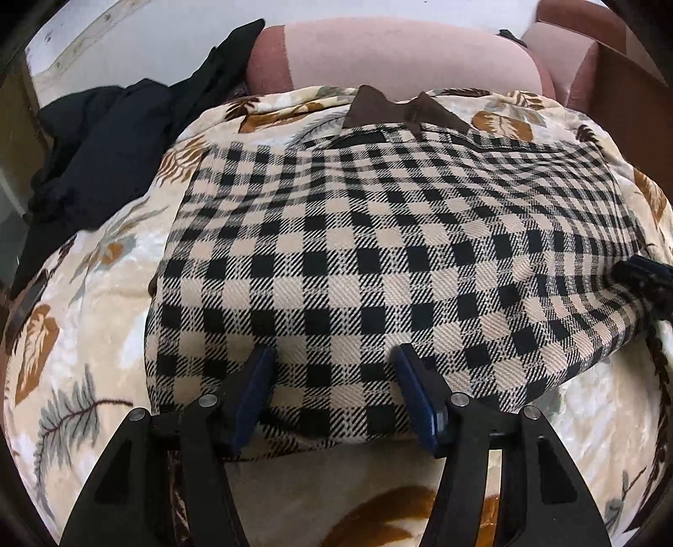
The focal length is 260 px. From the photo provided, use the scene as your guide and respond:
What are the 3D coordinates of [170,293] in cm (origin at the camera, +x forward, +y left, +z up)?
(11.7, 8.6, -0.6)

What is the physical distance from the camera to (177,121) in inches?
12.52

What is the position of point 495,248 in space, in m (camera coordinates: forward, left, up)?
(0.124, -0.089, 0.019)

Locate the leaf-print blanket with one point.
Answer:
(84, 337)

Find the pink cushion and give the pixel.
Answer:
[400, 51]

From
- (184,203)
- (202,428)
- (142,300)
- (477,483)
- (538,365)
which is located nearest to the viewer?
(477,483)

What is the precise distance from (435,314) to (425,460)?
7.2cm

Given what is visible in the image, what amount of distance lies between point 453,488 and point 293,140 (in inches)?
14.29

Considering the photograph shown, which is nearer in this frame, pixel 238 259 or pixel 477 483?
pixel 477 483

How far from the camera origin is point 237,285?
11.9 centimetres

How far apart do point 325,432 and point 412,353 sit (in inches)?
1.97

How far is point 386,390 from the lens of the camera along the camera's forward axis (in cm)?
10.5

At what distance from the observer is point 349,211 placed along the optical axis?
0.473 ft

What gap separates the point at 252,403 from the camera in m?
0.081

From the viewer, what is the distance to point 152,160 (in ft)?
0.927

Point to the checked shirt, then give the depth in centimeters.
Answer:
(379, 253), 12.6 centimeters

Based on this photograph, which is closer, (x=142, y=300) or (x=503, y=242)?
(x=503, y=242)

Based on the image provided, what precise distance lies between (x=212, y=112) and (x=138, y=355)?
403 millimetres

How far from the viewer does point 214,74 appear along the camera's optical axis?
34.5 cm

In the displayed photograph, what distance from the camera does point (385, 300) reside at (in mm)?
118
